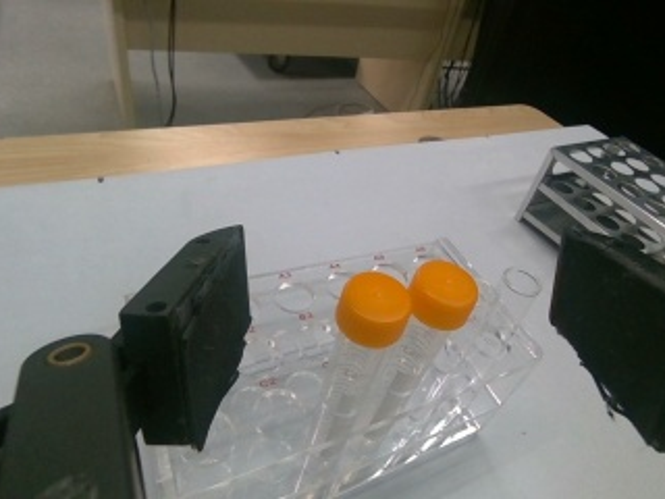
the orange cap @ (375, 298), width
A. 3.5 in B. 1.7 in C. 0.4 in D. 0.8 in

D

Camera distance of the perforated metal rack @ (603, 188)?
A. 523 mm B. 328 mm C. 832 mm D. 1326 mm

B

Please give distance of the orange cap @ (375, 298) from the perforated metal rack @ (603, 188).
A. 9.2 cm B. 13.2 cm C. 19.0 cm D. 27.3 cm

D

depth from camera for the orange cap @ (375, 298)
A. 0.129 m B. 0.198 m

A

